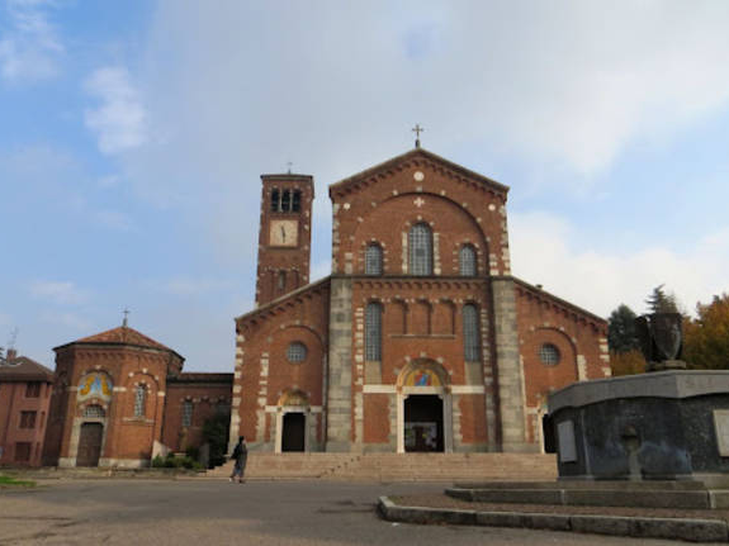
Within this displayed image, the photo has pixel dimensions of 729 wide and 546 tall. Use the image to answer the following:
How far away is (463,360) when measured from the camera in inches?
1253

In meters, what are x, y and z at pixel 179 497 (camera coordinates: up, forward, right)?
(-5.41, 14.15, -4.46)

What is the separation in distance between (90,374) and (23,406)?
20962mm

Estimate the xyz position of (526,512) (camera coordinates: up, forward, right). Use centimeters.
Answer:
(-334, 819, 226)

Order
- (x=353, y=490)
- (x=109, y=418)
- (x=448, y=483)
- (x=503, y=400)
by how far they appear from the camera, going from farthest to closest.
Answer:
(x=109, y=418) > (x=503, y=400) > (x=448, y=483) > (x=353, y=490)

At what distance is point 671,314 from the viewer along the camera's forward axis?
11.9 metres

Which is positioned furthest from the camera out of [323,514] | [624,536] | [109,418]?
[109,418]

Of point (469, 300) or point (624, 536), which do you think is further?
point (469, 300)

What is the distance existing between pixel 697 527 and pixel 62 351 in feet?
129

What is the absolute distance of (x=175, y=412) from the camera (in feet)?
125

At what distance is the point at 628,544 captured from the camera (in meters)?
6.50

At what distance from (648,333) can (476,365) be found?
65.2ft

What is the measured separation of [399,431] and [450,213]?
42.6ft

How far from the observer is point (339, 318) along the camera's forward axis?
3196 centimetres

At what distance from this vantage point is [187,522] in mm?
8789

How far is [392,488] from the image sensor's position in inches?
701

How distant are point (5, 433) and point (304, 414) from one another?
113 ft

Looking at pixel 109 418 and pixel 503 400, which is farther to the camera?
pixel 109 418

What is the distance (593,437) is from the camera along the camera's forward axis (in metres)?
11.6

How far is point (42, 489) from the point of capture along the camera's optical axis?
1681 cm

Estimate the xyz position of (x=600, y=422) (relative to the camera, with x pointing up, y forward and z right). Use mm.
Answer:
(-2910, 11437, 4588)

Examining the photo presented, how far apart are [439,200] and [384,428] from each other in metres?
13.7
